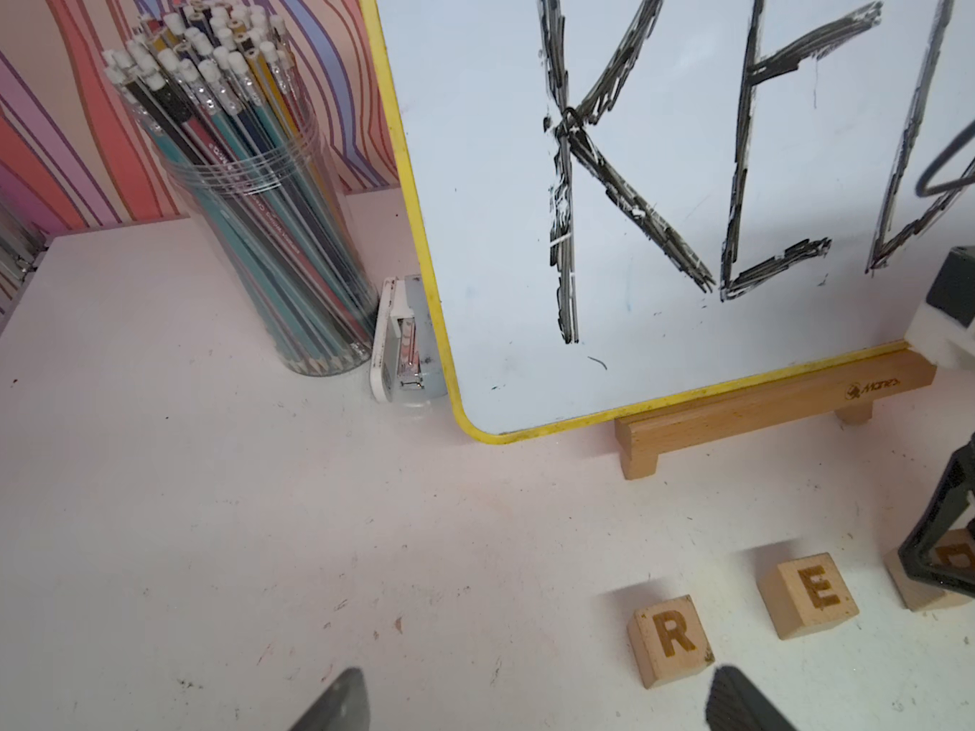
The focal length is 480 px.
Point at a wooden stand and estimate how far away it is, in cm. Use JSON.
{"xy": [844, 390], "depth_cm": 27.4}
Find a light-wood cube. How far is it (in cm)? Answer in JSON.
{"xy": [667, 632], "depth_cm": 22.5}
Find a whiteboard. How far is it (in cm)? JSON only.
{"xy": [844, 58], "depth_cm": 21.3}
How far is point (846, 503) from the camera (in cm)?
28.9
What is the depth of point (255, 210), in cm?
25.5
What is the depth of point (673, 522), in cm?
28.4
